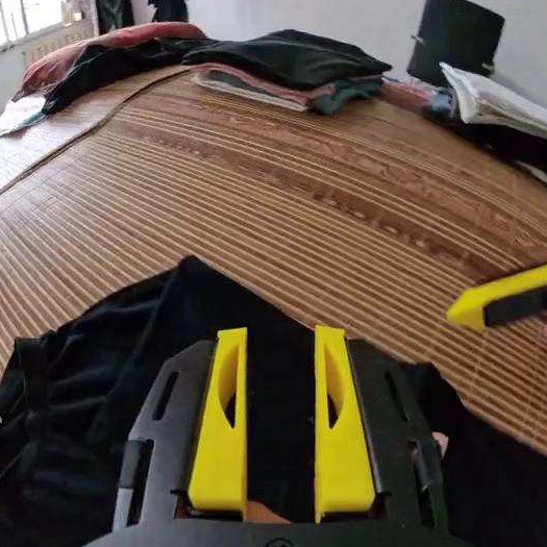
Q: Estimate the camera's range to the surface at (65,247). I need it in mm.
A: Roughly 397 mm
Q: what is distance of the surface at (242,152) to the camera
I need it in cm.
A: Roughly 53 cm
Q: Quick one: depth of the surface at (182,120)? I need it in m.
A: Roughly 0.61 m
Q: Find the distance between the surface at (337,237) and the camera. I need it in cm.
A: Roughly 42 cm
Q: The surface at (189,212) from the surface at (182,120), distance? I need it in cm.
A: Roughly 30 cm
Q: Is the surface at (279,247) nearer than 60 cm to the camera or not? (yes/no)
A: Yes
